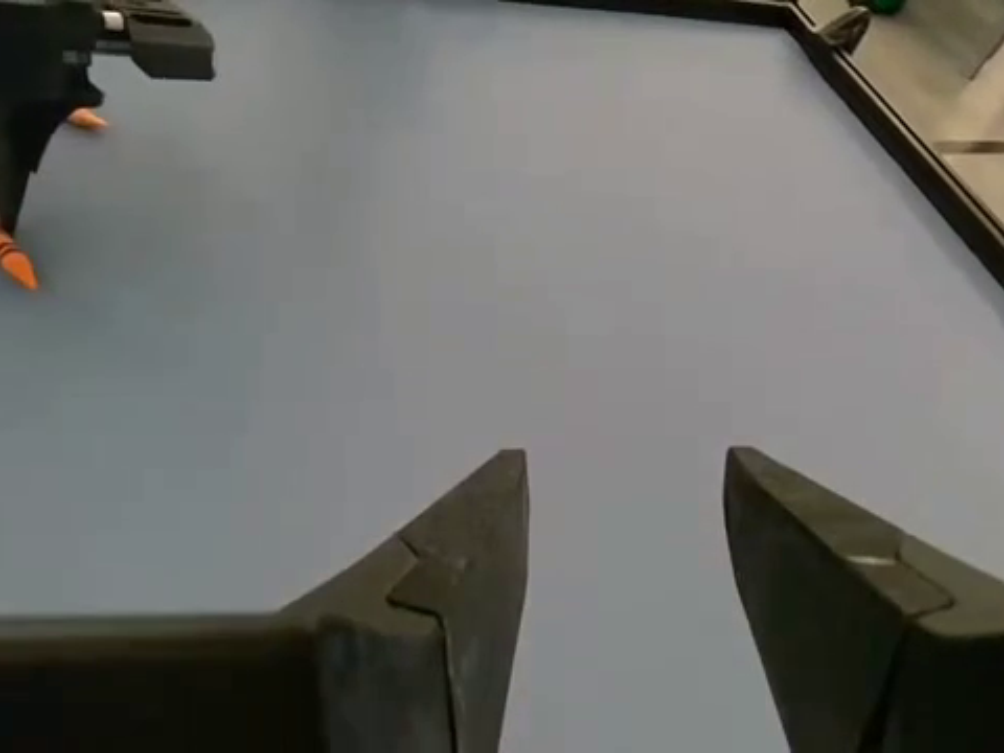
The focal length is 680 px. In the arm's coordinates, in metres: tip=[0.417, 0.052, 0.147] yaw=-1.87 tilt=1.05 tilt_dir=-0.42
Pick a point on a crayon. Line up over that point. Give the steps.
Crayon: at (13, 262)
Where the gripper would land: (498, 705)
Error right in the image ~ -0.210 m
Error up in the image ~ 0.151 m
Image right, in the arm's axes = (cos(yaw), sin(yaw)) = (cos(-1.87), sin(-1.87)) = (-0.295, -0.956)
Image up, in the arm's axes = (-sin(yaw), cos(yaw)) = (0.956, -0.295)
Move = error right * image right + error up * image up = -0.210 * (-0.295, -0.956) + 0.151 * (0.956, -0.295) = (0.206, 0.156) m
Goal = tip + move = (0.417, 0.052) + (0.206, 0.156) = (0.623, 0.208) m
Length of the move = sqrt(0.206**2 + 0.156**2) = 0.258 m
Lined up already (within 0.02 m)? 0.258 >= 0.02, so no
